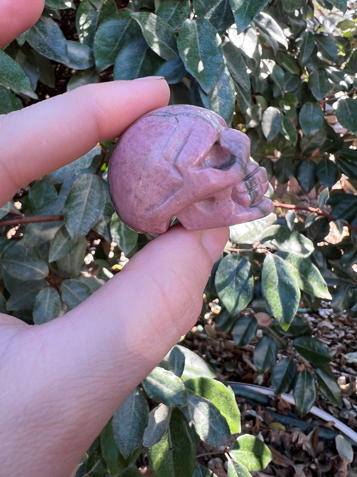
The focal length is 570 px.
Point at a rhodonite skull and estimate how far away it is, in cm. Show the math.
Location: (185, 172)
Edge pixels: (109, 163), (266, 182)
Apparent size = √((266 - 109)² + (182 - 163)²) = 158 px
True size ≈ 4.8 cm
Distance from the camera = focal length · true size / apparent size = 570 · 4.8 / 158 = 17.3 cm
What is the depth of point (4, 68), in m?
0.173
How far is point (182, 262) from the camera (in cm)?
17.0
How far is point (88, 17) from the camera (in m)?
0.204
